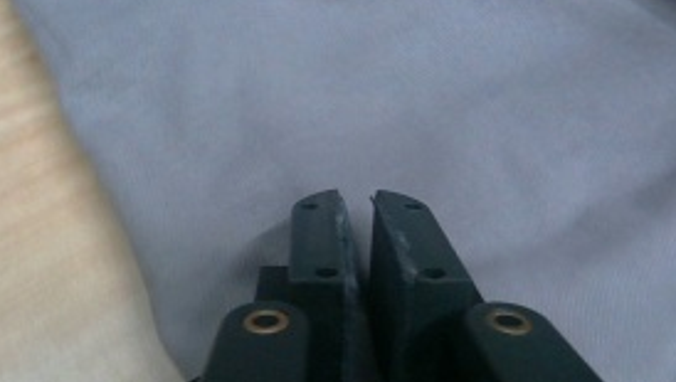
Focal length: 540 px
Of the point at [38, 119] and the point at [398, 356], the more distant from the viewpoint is the point at [38, 119].
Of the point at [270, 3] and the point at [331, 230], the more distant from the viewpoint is the point at [270, 3].
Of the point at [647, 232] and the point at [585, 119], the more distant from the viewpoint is the point at [585, 119].
